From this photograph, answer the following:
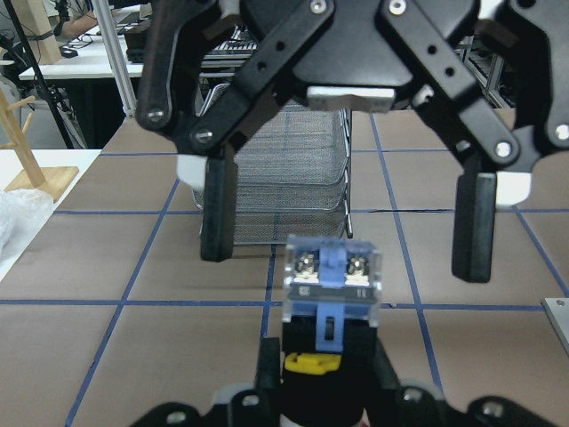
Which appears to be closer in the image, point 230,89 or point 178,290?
point 230,89

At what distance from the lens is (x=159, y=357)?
1.956 feet

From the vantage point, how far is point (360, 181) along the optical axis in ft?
3.01

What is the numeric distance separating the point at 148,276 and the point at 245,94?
63.9cm

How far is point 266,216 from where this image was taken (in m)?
0.82

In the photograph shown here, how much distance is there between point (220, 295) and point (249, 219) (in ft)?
0.61

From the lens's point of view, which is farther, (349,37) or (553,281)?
(553,281)

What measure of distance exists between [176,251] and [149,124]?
2.115 feet

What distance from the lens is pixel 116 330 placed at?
2.085ft

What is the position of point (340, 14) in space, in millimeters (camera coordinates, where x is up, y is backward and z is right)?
(67, -139, 18)

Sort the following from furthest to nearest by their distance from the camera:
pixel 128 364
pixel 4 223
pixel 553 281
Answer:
pixel 4 223 → pixel 553 281 → pixel 128 364

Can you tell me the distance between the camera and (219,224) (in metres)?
0.15

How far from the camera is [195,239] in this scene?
791 mm

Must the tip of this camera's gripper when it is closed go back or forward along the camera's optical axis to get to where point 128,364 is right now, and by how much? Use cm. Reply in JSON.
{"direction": "forward", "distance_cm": 42.9}

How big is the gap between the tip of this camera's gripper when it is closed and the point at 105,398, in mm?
504

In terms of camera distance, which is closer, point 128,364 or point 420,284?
point 128,364

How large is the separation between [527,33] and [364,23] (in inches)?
2.11

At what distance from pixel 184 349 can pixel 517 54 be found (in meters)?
0.57

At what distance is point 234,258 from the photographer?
0.75 metres

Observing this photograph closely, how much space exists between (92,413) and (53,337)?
6.15 inches

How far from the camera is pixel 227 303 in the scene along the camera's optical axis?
66.6cm

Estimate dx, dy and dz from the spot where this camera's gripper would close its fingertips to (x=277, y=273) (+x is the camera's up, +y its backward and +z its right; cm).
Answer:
(-4.4, -55.3, -2.8)

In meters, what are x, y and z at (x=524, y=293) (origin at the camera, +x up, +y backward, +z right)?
(-0.125, -0.658, 0.380)

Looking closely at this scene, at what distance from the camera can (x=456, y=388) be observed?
1.778ft

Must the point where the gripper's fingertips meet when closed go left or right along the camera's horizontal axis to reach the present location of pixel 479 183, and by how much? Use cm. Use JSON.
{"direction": "right", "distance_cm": 5.3}

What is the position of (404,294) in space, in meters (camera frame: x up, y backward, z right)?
(-0.128, -0.668, 0.191)

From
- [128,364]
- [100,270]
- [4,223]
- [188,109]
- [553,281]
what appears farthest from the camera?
[4,223]
